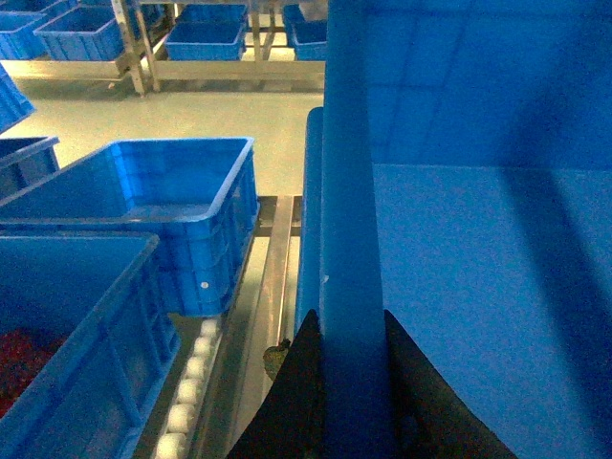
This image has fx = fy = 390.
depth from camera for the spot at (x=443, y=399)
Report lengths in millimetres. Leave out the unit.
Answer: 69
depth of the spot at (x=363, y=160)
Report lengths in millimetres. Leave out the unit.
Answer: 122
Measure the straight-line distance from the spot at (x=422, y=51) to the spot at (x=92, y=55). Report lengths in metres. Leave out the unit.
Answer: 2.319
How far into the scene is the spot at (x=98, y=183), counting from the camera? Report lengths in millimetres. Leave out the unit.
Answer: 780
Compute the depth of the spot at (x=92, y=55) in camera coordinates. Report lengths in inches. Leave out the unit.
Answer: 79.4
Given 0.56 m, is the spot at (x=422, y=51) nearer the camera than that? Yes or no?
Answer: Yes.
